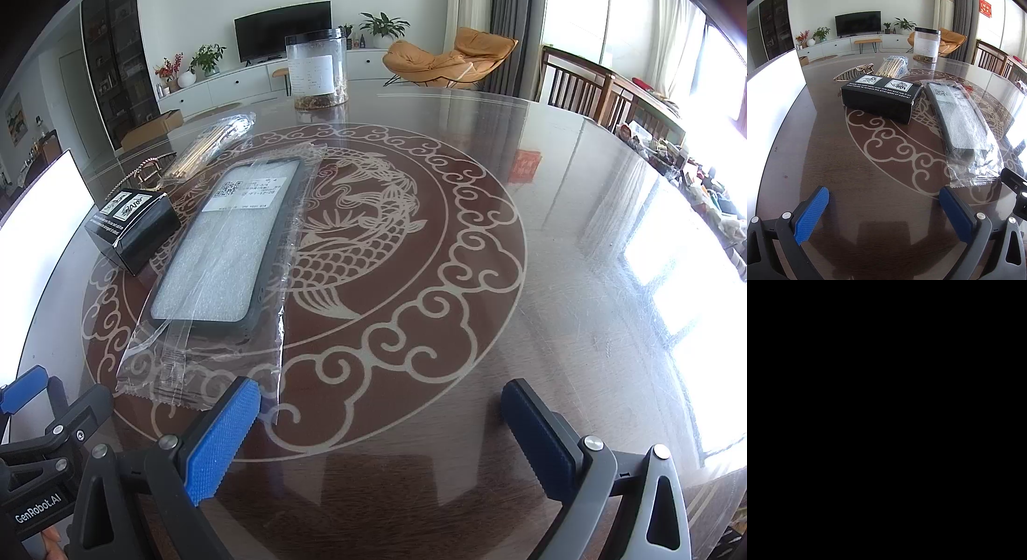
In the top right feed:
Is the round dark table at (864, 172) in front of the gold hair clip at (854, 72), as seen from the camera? Yes.
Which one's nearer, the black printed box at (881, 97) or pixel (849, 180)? Pixel (849, 180) is the nearer one.
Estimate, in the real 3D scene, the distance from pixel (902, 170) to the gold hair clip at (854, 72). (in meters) The distance is about 0.217 meters.
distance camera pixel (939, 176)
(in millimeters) Maybe 121 millimeters.
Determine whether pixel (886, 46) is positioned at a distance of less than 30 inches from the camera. No.
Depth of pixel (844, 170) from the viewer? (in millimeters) Close to 122 millimeters.
